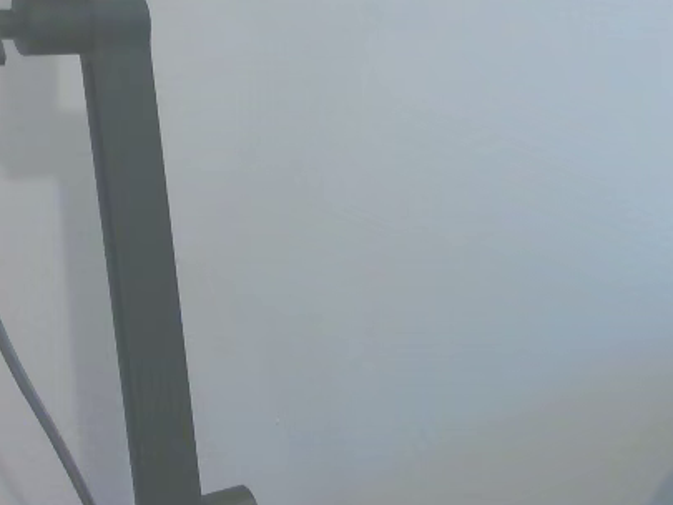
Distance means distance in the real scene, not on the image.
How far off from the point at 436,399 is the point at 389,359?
6.2 centimetres

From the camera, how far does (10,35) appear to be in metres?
0.415

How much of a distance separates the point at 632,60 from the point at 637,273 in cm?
17.3

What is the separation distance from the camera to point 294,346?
663 millimetres

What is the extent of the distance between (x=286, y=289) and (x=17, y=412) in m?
0.180

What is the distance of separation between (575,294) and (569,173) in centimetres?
10.1

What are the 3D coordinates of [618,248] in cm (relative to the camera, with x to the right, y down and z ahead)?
(21.8, -0.3, 80.6)

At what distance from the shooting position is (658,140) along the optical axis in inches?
31.24

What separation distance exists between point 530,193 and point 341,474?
0.791ft

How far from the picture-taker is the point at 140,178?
0.430m

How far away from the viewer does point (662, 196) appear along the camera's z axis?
2.675ft

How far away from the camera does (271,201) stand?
620mm

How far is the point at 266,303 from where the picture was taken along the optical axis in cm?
64.0

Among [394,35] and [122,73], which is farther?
[394,35]

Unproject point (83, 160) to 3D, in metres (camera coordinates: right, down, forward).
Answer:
(-0.136, -0.050, 0.546)

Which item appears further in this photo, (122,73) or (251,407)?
(251,407)

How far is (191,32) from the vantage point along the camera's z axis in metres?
0.563

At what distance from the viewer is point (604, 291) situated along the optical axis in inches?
31.97

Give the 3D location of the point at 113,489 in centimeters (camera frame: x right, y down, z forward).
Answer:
(-13.5, 14.4, 61.1)

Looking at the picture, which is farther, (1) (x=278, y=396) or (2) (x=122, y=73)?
(1) (x=278, y=396)

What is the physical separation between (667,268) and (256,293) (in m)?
0.381
